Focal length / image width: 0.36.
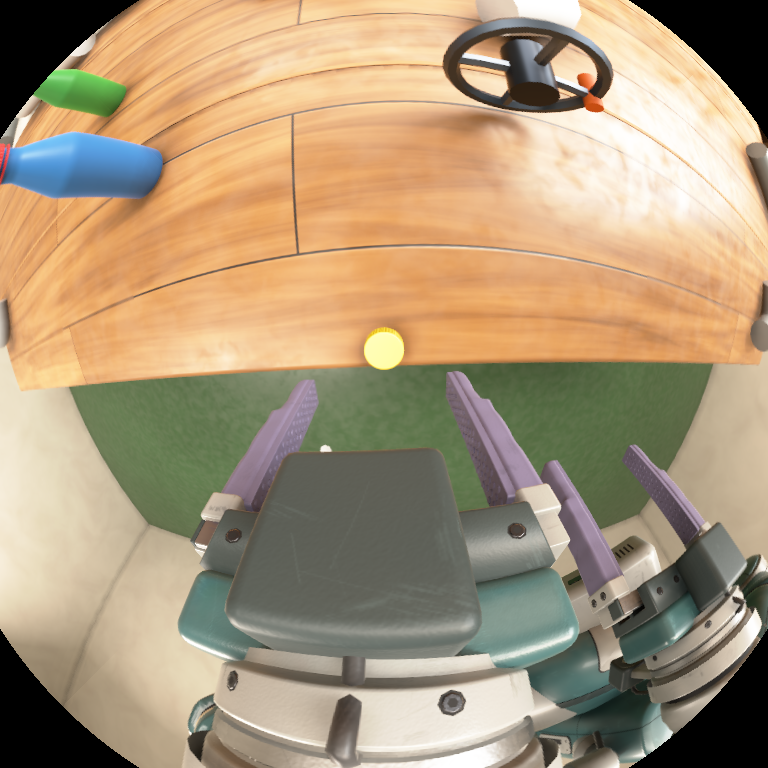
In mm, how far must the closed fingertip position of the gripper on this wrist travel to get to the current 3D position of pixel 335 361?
97

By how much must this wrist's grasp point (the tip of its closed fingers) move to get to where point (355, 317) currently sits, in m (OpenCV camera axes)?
(-0.023, -0.060, 0.065)

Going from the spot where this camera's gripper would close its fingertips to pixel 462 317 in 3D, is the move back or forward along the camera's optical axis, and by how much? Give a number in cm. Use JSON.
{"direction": "forward", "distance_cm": 6.2}

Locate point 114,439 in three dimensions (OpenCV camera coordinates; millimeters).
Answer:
(-2070, 426, 1350)

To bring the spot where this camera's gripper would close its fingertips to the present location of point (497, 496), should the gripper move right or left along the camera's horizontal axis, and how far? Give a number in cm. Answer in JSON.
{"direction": "right", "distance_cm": 4.0}

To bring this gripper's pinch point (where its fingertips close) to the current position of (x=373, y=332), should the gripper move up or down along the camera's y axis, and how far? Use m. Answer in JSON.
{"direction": "up", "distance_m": 0.047}

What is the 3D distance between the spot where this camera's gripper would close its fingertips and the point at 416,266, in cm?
11.3

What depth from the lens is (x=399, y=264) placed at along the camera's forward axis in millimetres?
212

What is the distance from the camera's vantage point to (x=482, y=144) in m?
0.159

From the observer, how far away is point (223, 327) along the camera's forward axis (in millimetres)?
237

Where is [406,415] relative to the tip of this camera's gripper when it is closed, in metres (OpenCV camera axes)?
(0.098, 0.132, 0.993)

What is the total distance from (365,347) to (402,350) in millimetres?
31

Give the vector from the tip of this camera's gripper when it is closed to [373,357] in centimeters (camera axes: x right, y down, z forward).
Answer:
(-0.7, -2.5, 6.4)

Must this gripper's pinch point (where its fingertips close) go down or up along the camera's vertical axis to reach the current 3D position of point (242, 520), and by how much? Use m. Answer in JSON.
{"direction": "down", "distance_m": 0.033}

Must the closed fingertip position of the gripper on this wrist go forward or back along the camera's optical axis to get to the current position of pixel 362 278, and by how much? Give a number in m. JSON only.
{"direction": "forward", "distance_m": 0.049}

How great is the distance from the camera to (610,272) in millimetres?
199

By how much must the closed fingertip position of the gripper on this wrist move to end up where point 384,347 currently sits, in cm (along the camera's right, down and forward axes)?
(0.2, -3.3, 6.0)

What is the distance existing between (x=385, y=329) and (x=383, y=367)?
3.3 cm

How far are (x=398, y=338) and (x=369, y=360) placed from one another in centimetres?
3.1

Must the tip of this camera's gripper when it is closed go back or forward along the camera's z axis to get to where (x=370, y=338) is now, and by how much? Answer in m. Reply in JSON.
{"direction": "forward", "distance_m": 0.056}
